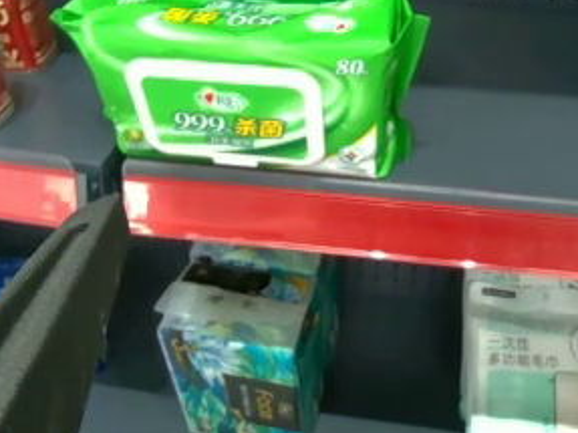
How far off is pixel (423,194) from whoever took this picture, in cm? 40.6
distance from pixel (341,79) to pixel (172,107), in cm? 10.0
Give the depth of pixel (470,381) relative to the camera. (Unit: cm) 66.5
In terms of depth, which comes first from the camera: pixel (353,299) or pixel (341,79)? pixel (341,79)
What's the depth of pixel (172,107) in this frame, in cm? 39.4
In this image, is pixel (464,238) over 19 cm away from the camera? yes
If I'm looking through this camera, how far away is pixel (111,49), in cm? 37.9
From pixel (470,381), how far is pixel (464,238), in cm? 31.6
